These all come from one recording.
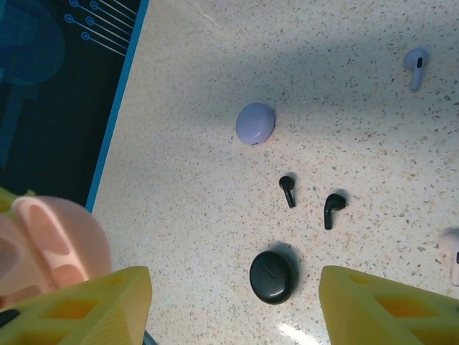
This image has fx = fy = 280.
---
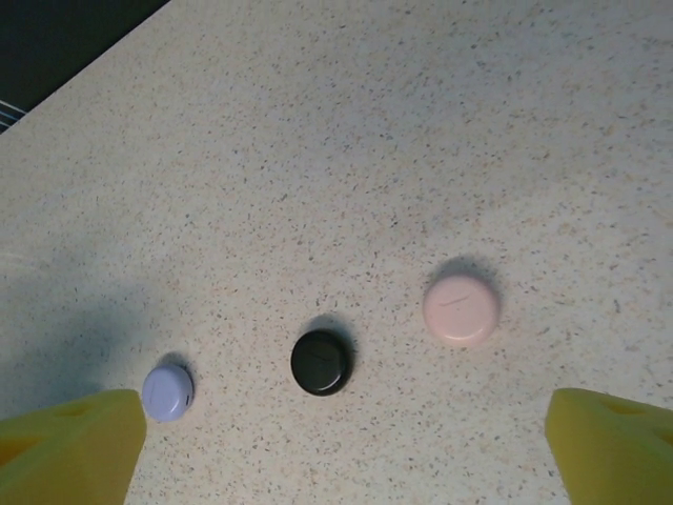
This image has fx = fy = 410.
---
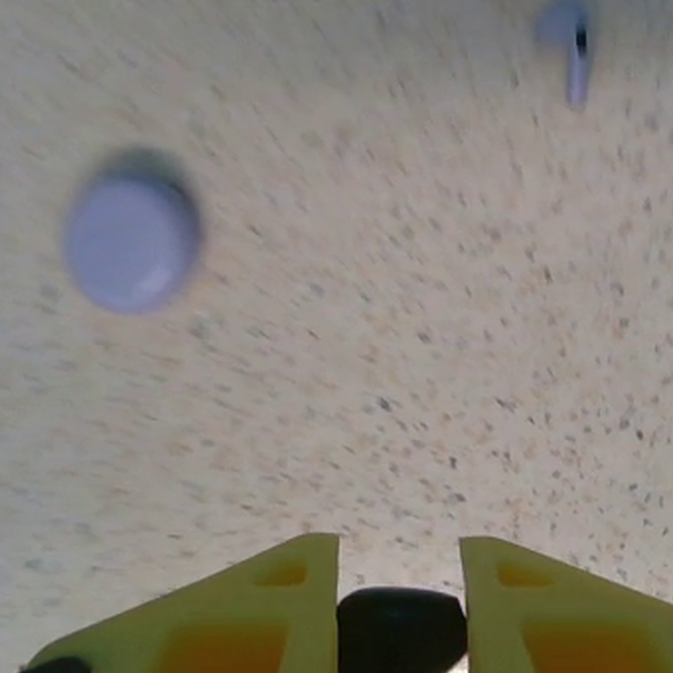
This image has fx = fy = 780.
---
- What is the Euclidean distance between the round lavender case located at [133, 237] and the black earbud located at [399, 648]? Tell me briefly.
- Straight line: 20.1 centimetres.
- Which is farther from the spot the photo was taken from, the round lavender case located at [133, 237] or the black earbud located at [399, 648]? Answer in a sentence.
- The round lavender case is further.
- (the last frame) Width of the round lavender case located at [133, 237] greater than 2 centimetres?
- yep
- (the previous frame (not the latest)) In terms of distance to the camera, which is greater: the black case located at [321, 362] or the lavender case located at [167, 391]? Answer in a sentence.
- The lavender case is more distant.
